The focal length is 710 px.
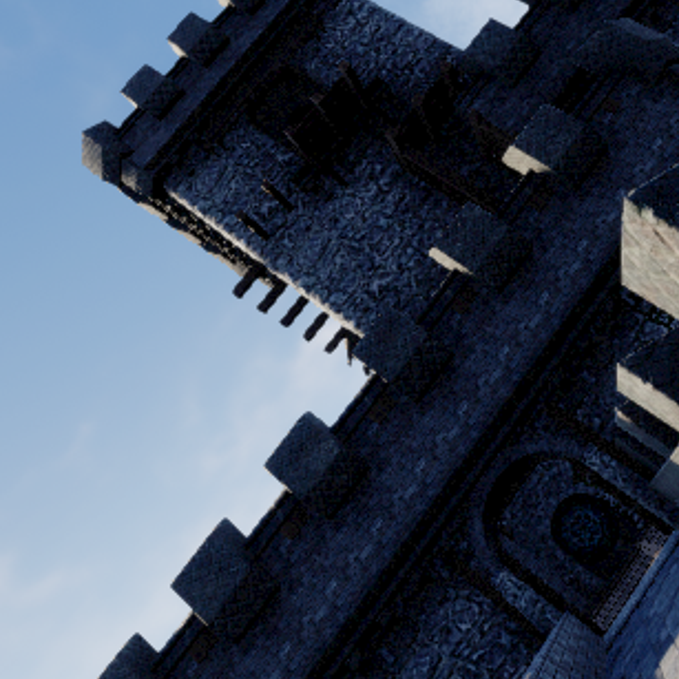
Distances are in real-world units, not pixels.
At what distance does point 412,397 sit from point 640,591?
6115 mm

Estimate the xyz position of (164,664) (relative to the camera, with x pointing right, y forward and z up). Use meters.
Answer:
(-3.40, 16.10, -6.68)

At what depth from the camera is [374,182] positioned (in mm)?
23180

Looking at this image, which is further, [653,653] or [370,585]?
[370,585]

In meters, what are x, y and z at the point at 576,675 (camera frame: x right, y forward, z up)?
(3.28, 9.51, -4.60)

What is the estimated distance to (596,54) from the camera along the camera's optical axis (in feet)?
52.4

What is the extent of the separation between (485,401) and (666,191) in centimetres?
1181

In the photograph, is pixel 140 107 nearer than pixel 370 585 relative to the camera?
No

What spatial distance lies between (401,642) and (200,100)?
19.3 metres

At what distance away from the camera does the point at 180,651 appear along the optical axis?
628 inches

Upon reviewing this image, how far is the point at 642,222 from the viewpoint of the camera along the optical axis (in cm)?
355

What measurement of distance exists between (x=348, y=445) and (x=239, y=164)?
13.1 m

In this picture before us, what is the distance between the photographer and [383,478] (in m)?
15.4

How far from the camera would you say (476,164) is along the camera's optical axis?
867 inches

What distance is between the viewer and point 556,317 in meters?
14.8

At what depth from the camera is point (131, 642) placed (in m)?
16.7

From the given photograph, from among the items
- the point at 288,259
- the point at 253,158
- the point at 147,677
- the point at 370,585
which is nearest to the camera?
the point at 370,585

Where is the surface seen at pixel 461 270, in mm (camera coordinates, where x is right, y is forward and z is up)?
(2835, 15896, 1585)

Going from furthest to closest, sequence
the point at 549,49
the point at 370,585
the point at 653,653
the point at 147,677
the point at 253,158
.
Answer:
the point at 253,158
the point at 549,49
the point at 147,677
the point at 370,585
the point at 653,653

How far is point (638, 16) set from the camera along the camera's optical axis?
18954 mm

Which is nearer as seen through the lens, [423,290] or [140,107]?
[423,290]

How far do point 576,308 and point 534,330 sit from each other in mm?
1036

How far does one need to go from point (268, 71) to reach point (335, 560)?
16857 millimetres
